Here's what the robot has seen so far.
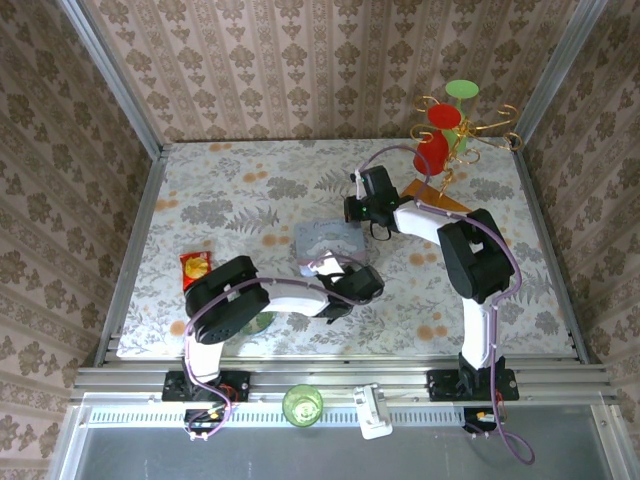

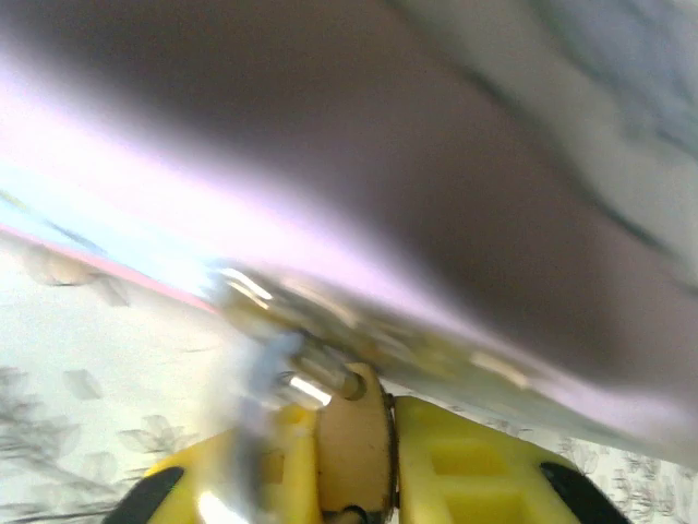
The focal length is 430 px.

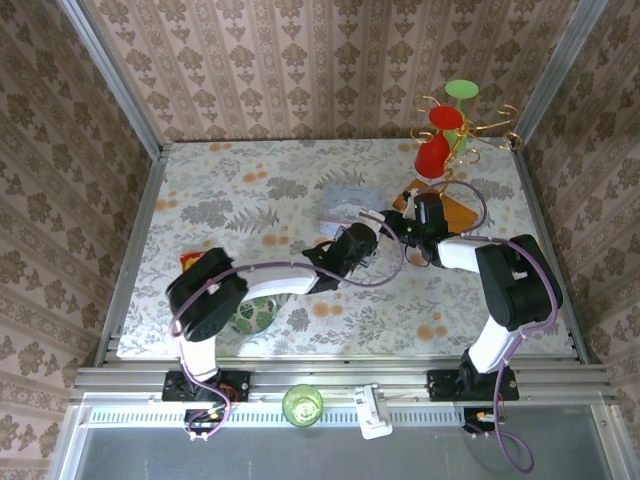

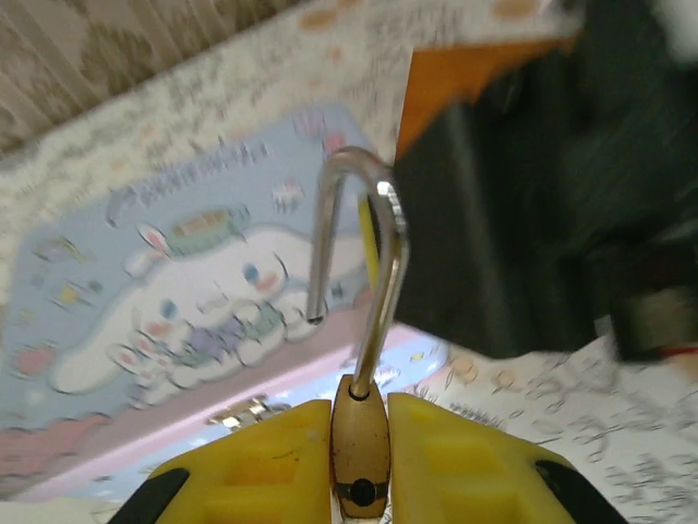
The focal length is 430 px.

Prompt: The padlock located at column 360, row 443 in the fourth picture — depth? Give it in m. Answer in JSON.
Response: {"answer_m": 0.080}

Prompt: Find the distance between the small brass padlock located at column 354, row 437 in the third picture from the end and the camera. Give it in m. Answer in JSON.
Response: {"answer_m": 0.080}

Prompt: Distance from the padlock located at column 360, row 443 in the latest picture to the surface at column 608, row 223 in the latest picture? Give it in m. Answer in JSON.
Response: {"answer_m": 0.059}

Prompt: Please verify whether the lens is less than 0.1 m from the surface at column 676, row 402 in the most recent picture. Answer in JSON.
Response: {"answer": false}

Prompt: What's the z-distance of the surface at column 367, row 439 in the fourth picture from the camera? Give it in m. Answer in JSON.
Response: {"answer_m": 0.080}

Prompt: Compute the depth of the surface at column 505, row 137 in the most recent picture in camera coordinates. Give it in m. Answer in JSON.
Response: {"answer_m": 0.094}

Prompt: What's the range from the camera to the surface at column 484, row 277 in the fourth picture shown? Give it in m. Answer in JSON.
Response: {"answer_m": 0.092}

